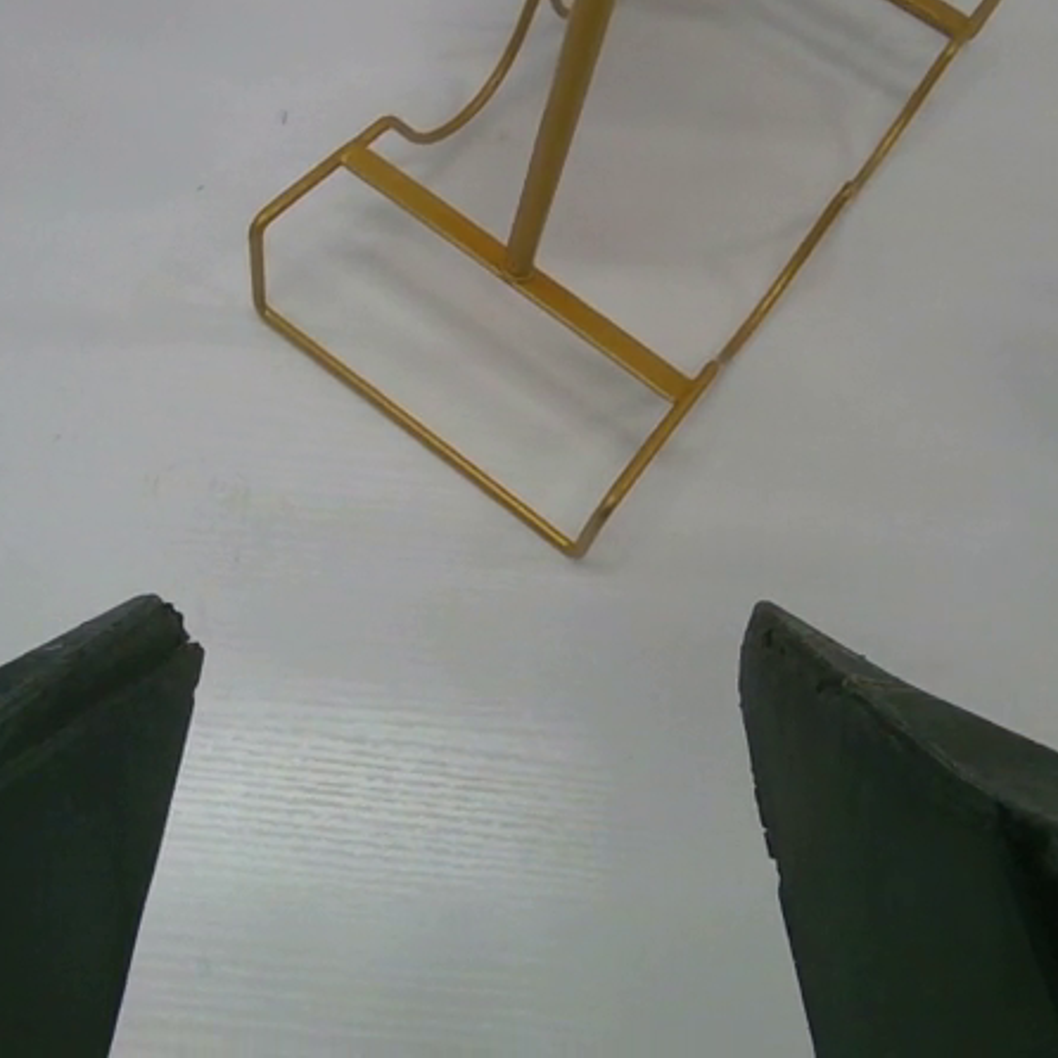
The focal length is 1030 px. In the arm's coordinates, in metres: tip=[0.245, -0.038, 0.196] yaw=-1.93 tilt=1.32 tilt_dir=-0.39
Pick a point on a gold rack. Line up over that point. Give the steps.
Gold rack: pixel (651, 364)
Spot straight below the gripper: (411, 804)
Error right in the picture ≈ 0.073 m
Error up in the picture ≈ 0.138 m
Picture right, in the arm's axes = (cos(yaw), sin(yaw)) = (cos(-1.93), sin(-1.93)) = (-0.352, -0.936)
Picture up, in the arm's axes = (-sin(yaw), cos(yaw)) = (0.936, -0.352)
Move = error right · picture right + error up · picture up = 0.073 · (-0.352, -0.936) + 0.138 · (0.936, -0.352) = (0.103, -0.117) m
Goal = tip + move = (0.245, -0.038) + (0.103, -0.117) = (0.348, -0.155) m
Length of the move = √(0.103² + (-0.117)²) = 0.156 m
Already lined up (within 0.02 m)? 0.156 ≥ 0.02, so no
